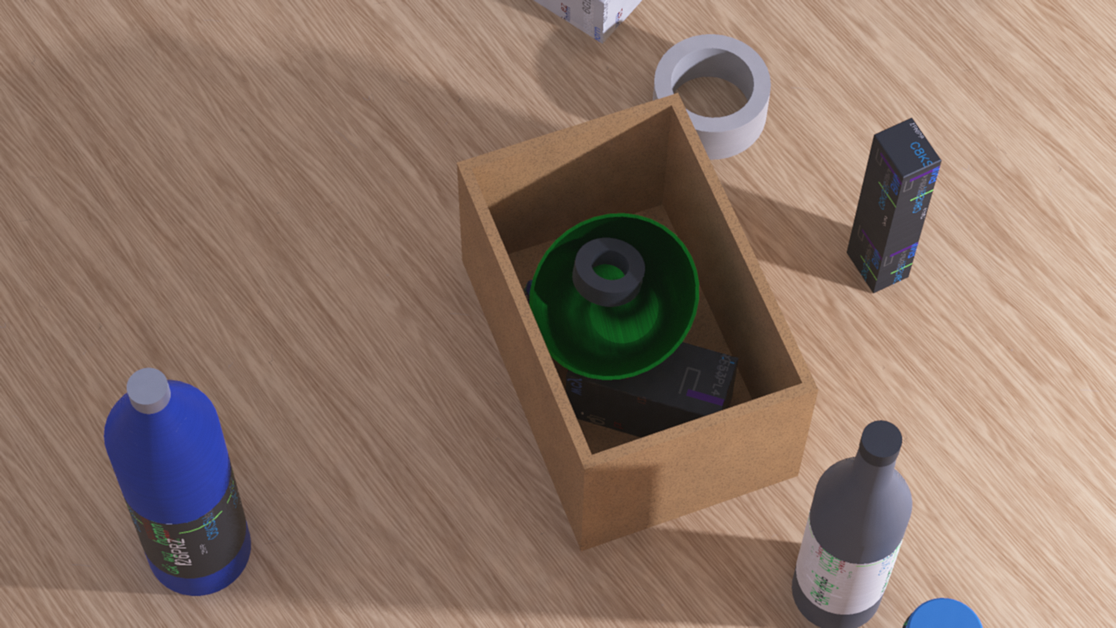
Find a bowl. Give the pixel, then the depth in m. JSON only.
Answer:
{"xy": [623, 327], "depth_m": 2.052}

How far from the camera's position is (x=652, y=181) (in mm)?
2168

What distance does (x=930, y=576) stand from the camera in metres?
2.05

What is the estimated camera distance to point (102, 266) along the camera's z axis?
2.18m

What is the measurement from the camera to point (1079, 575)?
205.1cm

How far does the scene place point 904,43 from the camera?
7.547 ft

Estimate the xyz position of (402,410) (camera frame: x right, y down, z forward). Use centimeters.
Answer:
(-13.6, 8.4, 211.7)

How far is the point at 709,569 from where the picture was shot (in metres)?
2.05

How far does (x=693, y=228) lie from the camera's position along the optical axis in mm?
2130

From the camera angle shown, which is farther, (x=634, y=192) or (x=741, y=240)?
(x=634, y=192)

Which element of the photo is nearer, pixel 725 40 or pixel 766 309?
pixel 766 309

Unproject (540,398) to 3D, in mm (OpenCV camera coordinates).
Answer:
(-14, 69, 2004)

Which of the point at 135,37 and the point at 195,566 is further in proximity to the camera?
the point at 135,37

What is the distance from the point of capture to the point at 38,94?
7.434 ft

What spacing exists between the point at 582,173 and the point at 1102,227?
0.49m

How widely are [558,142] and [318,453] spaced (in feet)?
1.11

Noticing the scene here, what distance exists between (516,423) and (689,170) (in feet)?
0.87

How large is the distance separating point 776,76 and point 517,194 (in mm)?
324
